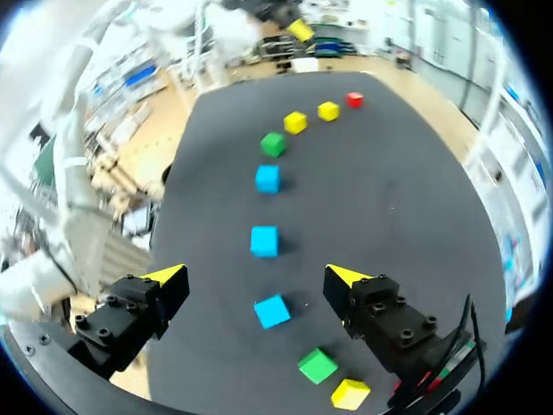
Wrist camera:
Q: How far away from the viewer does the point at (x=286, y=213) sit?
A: It's roughly 27.3 centimetres from the lens.
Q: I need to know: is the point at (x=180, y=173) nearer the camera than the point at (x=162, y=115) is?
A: Yes
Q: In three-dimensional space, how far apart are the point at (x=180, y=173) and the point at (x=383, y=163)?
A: Somewhere around 40.0 centimetres.
